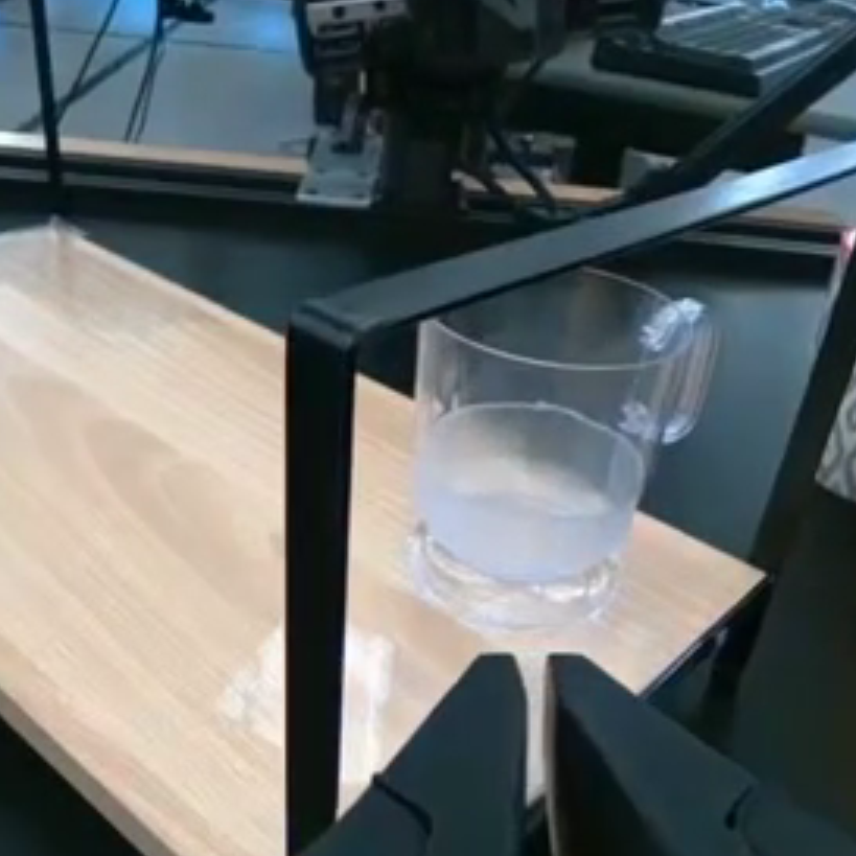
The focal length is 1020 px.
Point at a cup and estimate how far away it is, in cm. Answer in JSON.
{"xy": [528, 484], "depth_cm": 26.7}
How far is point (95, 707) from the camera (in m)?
0.260
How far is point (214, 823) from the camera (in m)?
0.234
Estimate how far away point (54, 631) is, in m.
0.280
